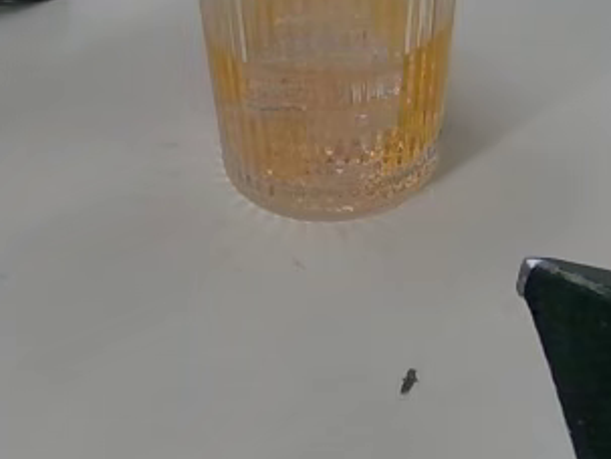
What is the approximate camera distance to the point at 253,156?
8.90 inches

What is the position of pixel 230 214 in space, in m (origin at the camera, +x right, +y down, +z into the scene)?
(-0.022, -0.004, 0.230)

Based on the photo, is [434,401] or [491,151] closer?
[434,401]

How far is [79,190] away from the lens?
0.780 ft

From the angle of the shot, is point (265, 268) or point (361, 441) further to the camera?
point (265, 268)

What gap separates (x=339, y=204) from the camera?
0.227 m

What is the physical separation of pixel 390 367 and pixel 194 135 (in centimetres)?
10.6

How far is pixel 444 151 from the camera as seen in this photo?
0.249 metres

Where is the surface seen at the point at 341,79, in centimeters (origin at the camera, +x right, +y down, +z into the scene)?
(0.8, -3.7, 19.8)

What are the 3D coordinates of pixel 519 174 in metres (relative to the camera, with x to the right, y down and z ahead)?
(0.060, -0.016, 0.238)

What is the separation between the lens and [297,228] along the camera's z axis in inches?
8.88

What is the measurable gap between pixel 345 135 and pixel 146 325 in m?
0.071

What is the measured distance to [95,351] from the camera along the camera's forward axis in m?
0.195

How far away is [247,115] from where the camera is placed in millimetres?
218

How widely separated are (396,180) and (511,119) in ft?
0.172

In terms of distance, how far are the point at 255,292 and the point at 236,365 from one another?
2.4 cm

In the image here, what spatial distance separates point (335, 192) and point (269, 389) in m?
0.063

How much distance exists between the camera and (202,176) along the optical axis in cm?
24.2

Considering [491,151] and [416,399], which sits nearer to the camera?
[416,399]

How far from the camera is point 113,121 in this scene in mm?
262

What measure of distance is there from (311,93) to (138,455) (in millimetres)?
98
